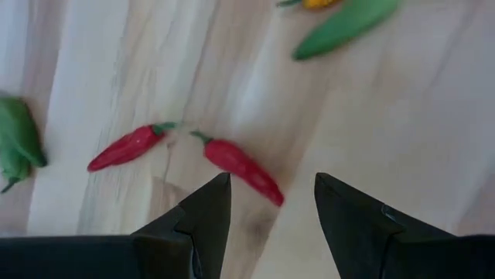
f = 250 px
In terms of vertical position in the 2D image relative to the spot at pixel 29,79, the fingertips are further down.
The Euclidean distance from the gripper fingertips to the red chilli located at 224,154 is 42 millimetres.
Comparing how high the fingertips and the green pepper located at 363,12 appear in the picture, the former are lower.
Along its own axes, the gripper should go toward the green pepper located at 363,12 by 43 millimetres right and 72 millimetres up.
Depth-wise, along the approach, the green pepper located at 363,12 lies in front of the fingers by 34 millimetres.
